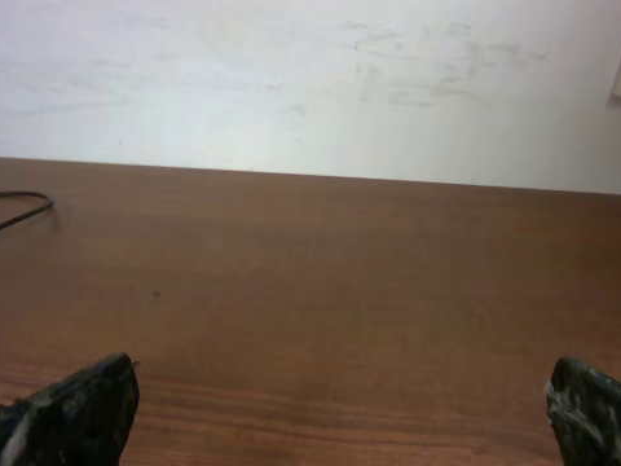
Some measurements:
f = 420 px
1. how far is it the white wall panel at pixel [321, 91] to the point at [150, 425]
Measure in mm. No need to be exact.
447
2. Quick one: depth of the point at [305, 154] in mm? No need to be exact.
619
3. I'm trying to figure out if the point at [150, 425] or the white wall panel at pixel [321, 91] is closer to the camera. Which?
point at [150, 425]
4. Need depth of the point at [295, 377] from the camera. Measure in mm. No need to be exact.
308
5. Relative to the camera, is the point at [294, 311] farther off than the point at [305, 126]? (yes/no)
No
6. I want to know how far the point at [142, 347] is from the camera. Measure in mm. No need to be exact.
336
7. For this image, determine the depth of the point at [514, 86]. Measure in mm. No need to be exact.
534
